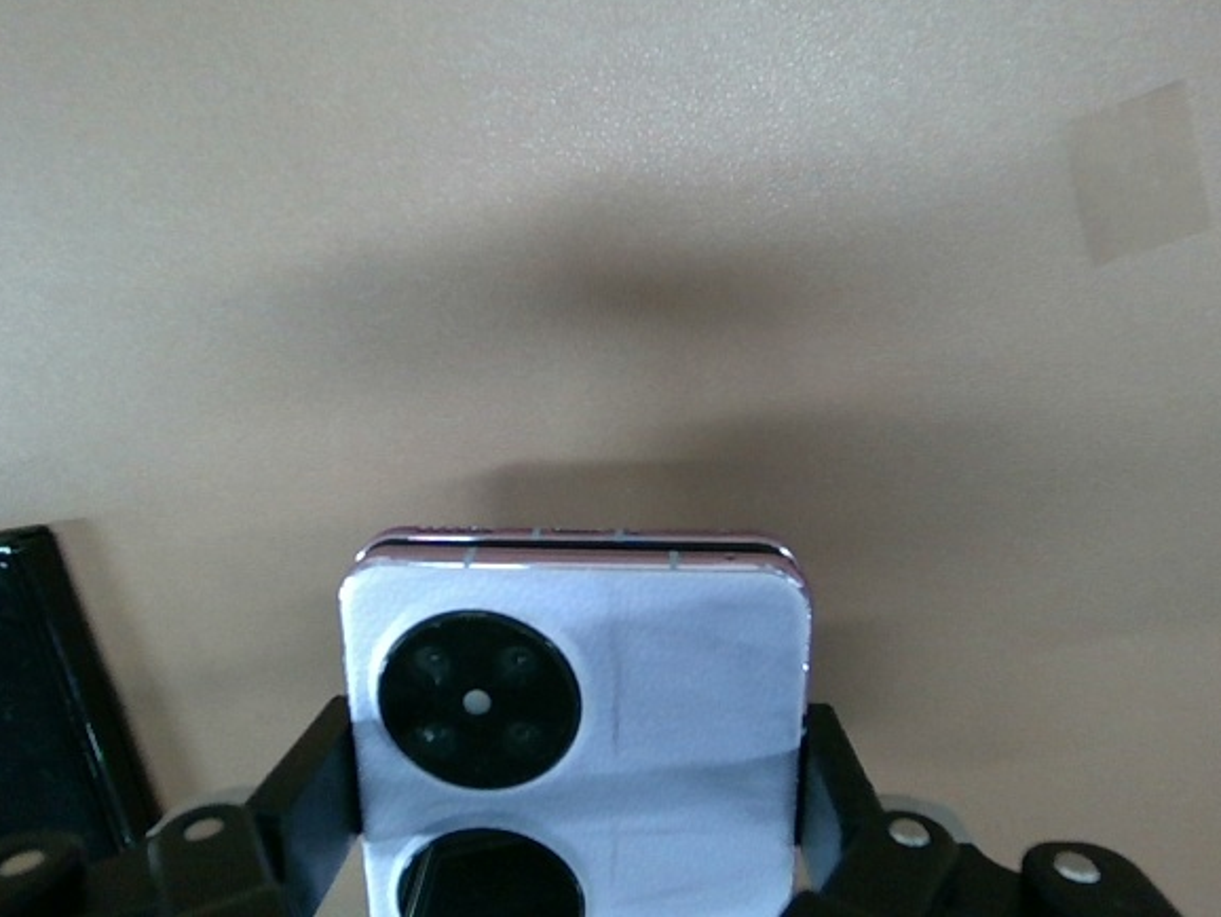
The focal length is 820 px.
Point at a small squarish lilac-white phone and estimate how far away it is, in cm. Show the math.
Position in the image: (581, 696)
Edge pixels: (353, 722), (801, 722)
Span in the image = 801 − 353 = 448 px
True span ≈ 7.2 cm
Distance = focal length × true span / span in the image = 820 × 7.2 / 448 = 13.2 cm
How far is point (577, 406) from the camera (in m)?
0.180
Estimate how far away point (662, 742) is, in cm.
13.0
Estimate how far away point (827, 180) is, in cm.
16.4
